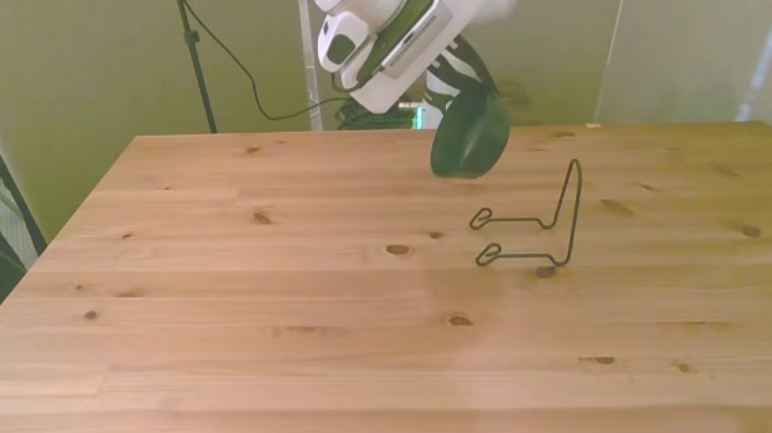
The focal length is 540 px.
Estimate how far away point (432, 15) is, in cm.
54.2
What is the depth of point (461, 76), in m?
0.596
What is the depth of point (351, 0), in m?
0.497
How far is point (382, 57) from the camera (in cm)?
56.5
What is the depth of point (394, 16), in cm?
53.4
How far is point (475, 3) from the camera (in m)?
0.540
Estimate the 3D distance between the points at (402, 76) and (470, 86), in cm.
8.3
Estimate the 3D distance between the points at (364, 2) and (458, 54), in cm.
13.3
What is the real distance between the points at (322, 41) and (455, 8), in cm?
14.0
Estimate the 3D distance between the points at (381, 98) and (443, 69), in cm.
7.5
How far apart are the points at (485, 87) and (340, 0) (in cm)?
20.1
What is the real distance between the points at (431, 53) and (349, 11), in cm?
10.7
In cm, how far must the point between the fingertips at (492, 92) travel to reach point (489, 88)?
1.8
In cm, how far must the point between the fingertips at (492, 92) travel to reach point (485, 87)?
2.2
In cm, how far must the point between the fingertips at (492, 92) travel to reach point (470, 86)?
3.7
